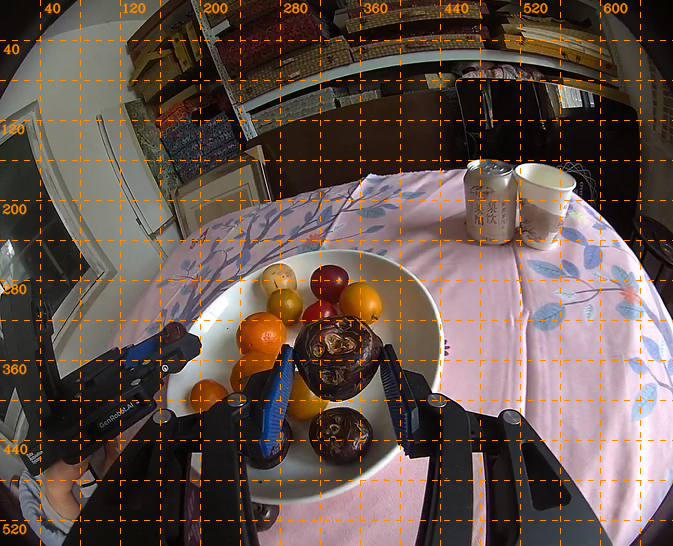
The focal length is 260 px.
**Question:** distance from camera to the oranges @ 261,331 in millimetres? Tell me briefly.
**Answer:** It's 213 millimeters away.

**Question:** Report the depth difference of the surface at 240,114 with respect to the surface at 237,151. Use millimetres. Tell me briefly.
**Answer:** Depth difference is -195 millimeters.

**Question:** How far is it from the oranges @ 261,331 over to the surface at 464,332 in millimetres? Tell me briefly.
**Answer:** Looks like 174 millimeters.

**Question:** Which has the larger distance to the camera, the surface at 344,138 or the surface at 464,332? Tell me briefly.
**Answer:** It would be the surface at 344,138.

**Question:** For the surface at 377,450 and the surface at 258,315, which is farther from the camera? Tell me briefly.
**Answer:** Looks like the surface at 258,315.

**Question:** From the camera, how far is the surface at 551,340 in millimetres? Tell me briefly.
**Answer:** The surface at 551,340 sits about 159 millimeters away.

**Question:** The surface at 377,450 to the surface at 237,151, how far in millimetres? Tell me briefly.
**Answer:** It comes to 1395 millimeters.

